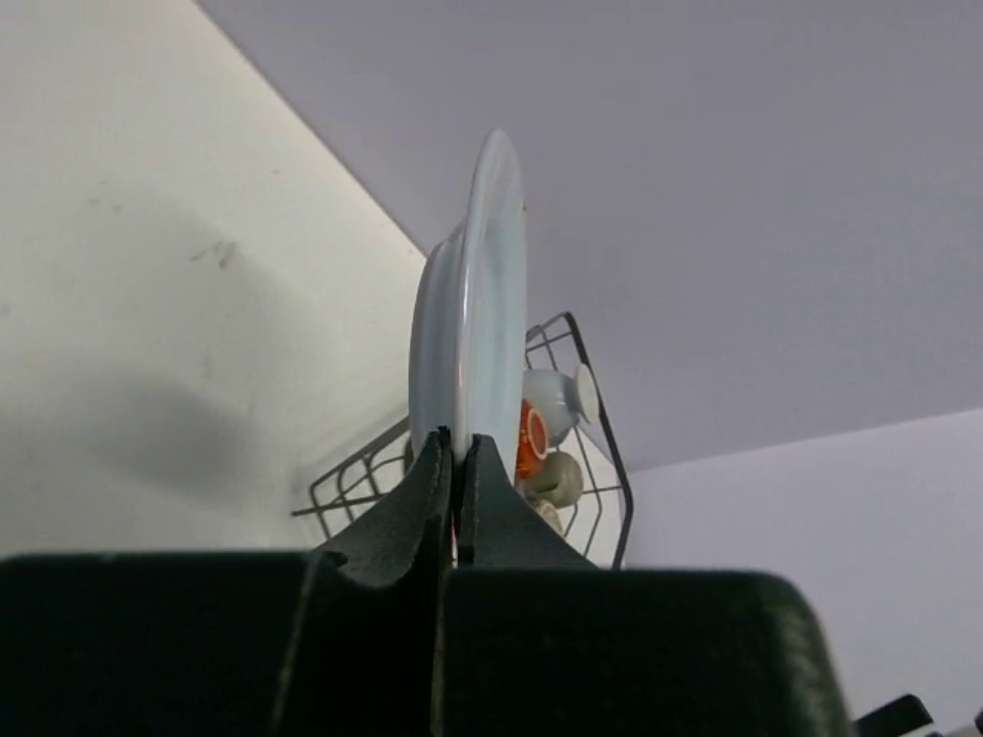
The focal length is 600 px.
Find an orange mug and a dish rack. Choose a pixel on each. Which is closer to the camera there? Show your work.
Orange mug: at (533, 438), depth ≈ 56.9 cm
Dish rack: at (343, 492), depth ≈ 43.1 cm
Depths: 43.1 < 56.9
Answer: dish rack
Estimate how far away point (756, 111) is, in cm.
48.3
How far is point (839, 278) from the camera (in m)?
0.653
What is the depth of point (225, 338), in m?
0.377
